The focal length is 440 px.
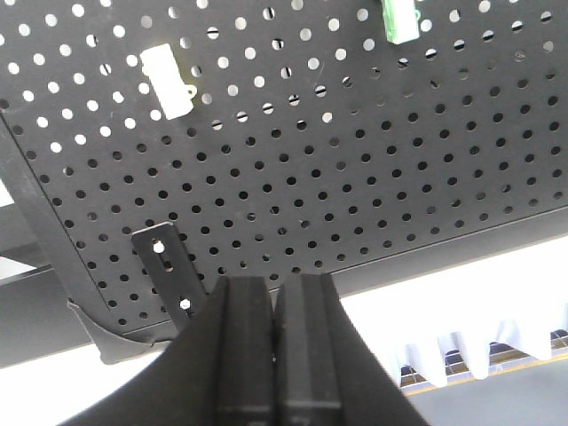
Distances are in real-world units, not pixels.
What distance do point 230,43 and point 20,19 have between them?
0.112 meters

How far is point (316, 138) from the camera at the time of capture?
26.5 centimetres

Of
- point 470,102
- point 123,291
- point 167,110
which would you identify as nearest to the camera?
point 167,110

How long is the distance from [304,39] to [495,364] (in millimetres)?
1235

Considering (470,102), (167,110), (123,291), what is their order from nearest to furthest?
(167,110) → (470,102) → (123,291)

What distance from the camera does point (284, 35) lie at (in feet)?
0.793

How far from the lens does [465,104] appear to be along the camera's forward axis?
0.260 meters

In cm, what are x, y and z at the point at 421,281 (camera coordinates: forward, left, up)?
(30.5, -10.1, -6.1)

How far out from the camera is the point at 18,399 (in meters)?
0.336

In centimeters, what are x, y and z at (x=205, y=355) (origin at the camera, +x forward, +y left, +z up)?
(7.7, 1.2, -2.8)

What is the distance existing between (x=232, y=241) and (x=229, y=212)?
2.1 cm

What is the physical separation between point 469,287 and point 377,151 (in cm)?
11.5

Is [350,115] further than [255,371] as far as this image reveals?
Yes

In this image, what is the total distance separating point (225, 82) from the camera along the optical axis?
250 millimetres

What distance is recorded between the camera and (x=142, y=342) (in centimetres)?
31.9

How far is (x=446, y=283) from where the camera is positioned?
30.1cm

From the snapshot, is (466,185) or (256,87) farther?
(466,185)

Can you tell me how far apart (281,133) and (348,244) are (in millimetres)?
89

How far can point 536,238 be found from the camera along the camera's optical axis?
0.974 feet

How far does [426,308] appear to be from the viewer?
0.975 feet

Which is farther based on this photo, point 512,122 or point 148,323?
point 148,323

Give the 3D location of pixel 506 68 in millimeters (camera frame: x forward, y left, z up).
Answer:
(252, -132, 72)
